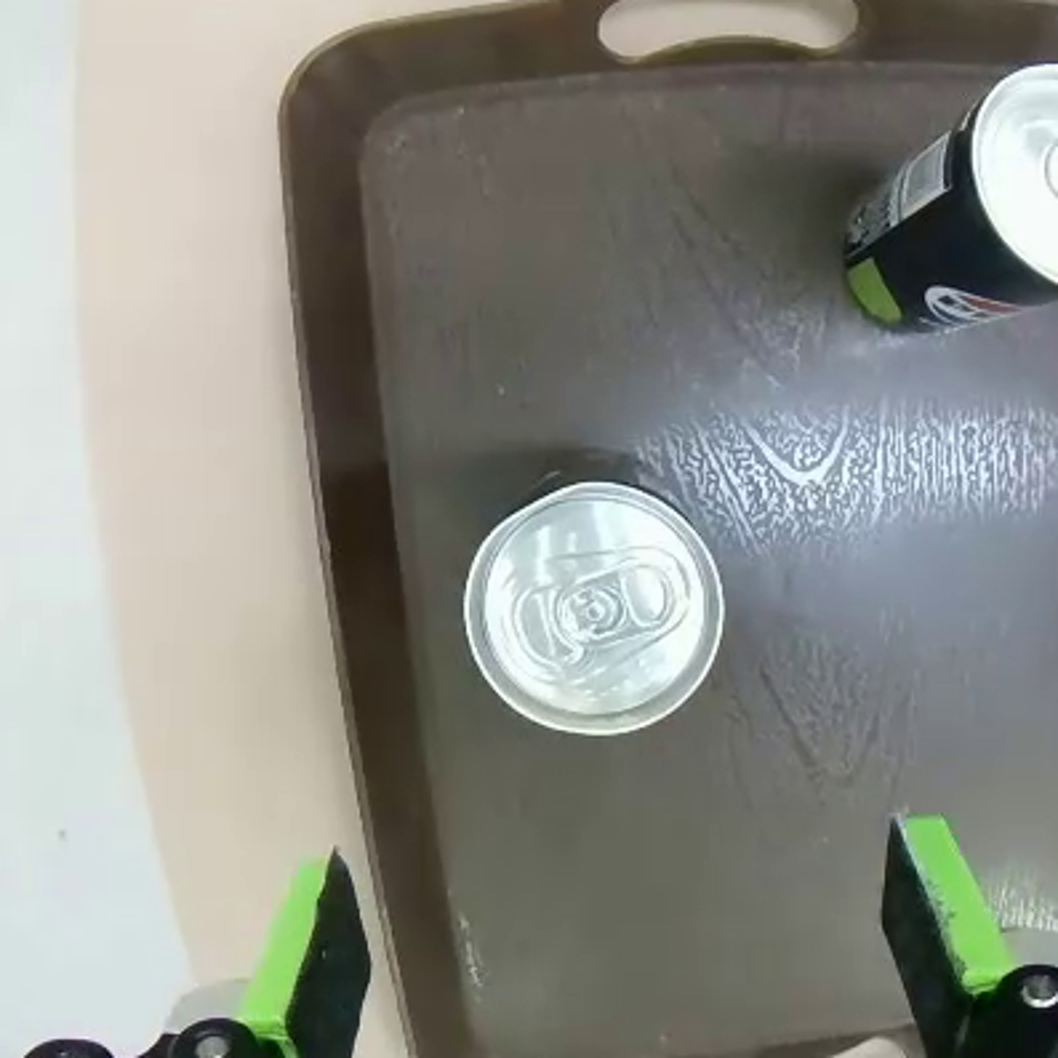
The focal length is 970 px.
How much jaw opening does the grey-patterned can at (595, 603) require in centimetres? Just the number.
Answer:
5.2
Tell me which of the grey-patterned can at (595, 603) and the brown tray is more distant from the lens.
Answer:
brown tray
Can you tell how far the Pepsi can at (1016, 201) is from the camera in centimetres? Just the number.
Answer:
17.7
